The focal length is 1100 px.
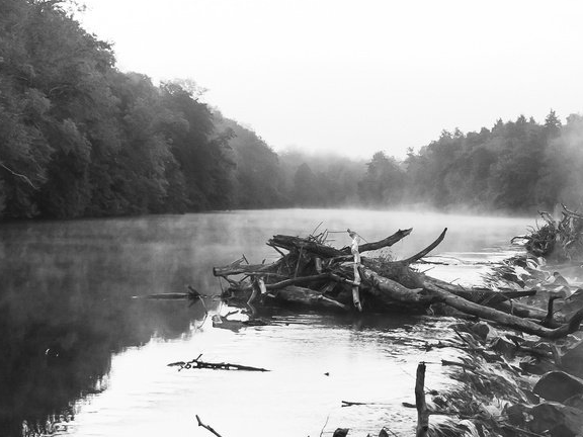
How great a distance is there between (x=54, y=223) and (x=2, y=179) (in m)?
2.80

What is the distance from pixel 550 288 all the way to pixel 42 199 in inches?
1377

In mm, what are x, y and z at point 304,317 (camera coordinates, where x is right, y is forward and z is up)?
(246, 18649, -1685)

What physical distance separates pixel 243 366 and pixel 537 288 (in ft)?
29.4

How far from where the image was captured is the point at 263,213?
74.1 meters

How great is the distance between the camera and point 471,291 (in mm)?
19830

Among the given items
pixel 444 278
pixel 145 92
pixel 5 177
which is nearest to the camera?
pixel 444 278

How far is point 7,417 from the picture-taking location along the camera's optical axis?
1010 centimetres

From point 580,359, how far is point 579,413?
12.8ft

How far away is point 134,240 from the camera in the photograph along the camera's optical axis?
120 feet

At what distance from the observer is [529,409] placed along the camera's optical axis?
10.9 m

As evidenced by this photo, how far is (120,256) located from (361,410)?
19.6 metres

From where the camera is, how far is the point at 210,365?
12810mm

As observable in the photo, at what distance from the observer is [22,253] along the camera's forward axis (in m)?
28.6

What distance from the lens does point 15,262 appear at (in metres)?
25.7

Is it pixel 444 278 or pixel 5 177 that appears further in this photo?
pixel 5 177

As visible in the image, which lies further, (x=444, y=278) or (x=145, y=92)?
(x=145, y=92)

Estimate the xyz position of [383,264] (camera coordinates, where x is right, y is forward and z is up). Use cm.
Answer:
(175, 2053, -88)

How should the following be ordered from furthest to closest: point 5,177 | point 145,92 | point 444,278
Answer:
point 145,92, point 5,177, point 444,278

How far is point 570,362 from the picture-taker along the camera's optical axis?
14908 millimetres

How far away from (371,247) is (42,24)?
3735cm

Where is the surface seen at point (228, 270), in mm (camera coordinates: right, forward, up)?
(-1241, 22717, -1085)
